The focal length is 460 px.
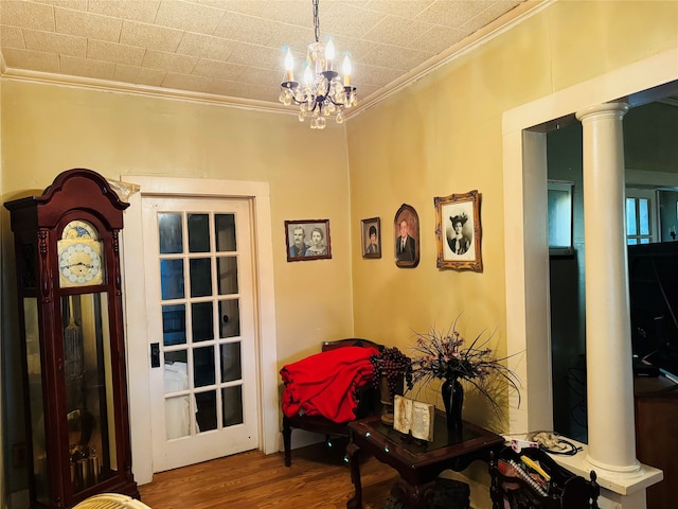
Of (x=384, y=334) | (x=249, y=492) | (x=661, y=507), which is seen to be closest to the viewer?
(x=661, y=507)

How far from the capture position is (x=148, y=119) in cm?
312

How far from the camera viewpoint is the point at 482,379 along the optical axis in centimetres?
236

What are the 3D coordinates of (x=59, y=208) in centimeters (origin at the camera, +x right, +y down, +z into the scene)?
(-149, -25, 245)

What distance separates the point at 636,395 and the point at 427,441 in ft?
3.66

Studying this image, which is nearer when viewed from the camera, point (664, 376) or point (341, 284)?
point (664, 376)

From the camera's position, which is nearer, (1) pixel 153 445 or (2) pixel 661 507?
(2) pixel 661 507

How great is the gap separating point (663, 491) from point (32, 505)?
11.1 ft

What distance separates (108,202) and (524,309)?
7.74ft

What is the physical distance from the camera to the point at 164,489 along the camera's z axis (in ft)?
9.80

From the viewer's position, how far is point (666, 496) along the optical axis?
2.30m

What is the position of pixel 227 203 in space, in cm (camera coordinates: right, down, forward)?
(-85, -39, 347)

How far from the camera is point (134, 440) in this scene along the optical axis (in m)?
3.04

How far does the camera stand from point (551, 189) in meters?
3.06

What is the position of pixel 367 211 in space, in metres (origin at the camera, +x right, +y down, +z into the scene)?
(0.22, -0.34, 3.60)

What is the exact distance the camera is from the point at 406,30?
2369 millimetres

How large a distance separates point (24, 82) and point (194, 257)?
58.2 inches

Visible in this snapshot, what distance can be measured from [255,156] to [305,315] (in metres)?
1.29

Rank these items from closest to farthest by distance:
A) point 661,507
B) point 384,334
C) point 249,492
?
point 661,507
point 249,492
point 384,334

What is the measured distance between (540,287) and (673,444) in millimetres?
1029

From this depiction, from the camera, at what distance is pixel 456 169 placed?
8.82ft

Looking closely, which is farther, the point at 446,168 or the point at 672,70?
the point at 446,168

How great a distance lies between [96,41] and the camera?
2.39m
